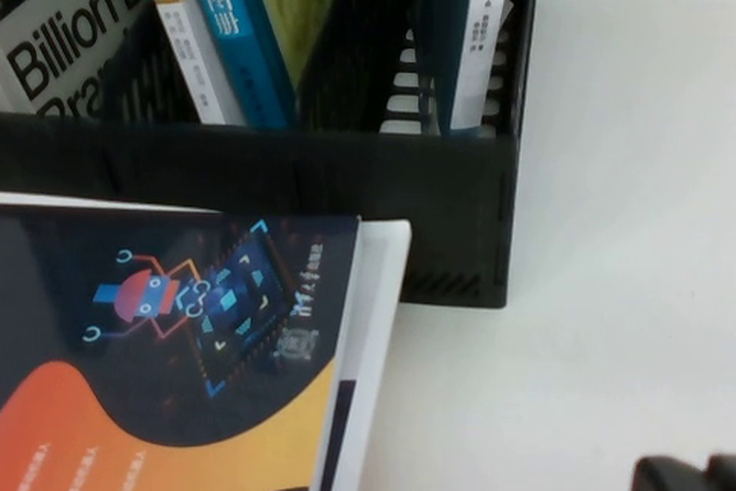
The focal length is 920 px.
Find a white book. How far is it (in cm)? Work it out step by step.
Location: (216, 104)
Edges: (160, 15), (198, 0)
Size in the image = sqrt((198 - 160)^2 + (15 - 0)^2) = 41 px
Real size ≈ 1.8 cm
Depth = focal length * real size / size in the image = 920 * 1.8 / 41 = 40.4 cm
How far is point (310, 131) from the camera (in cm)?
35.6
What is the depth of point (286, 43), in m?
0.435
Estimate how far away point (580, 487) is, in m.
0.344
